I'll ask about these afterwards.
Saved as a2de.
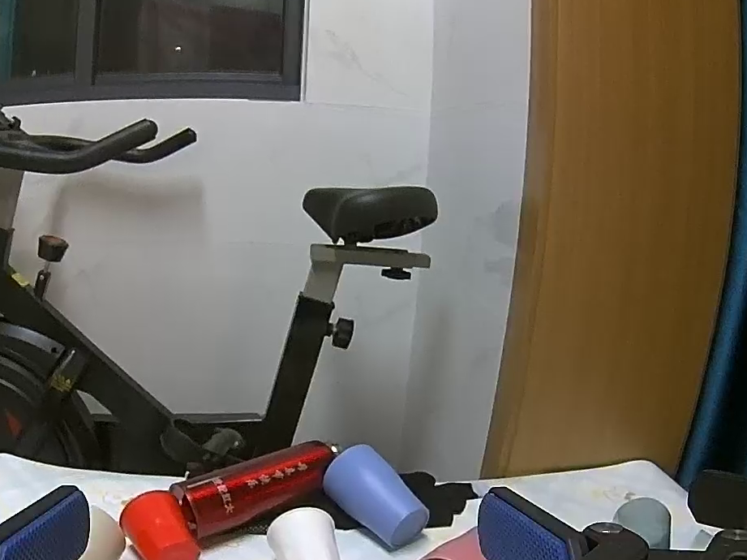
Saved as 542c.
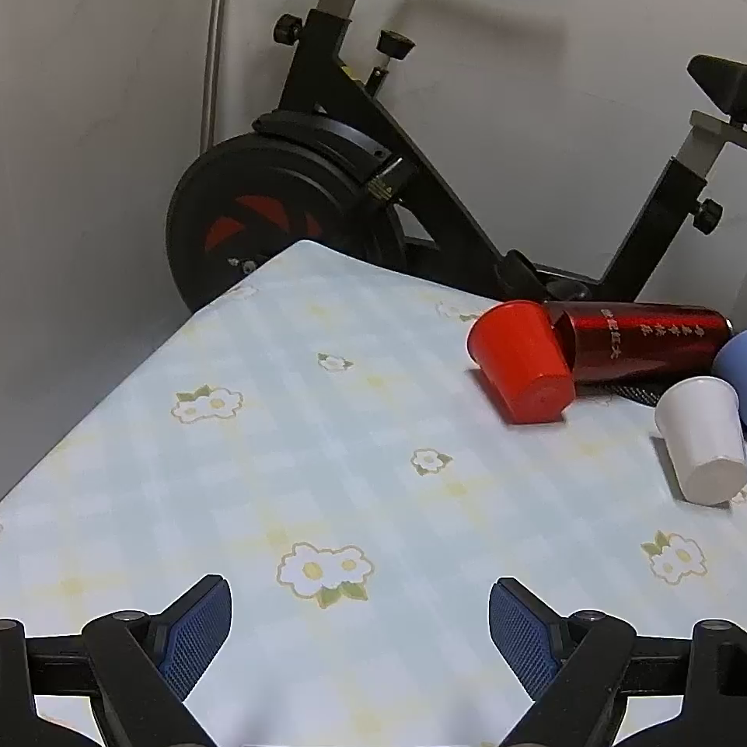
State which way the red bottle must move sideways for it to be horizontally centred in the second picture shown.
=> left
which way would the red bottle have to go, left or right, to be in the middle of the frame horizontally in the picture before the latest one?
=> right
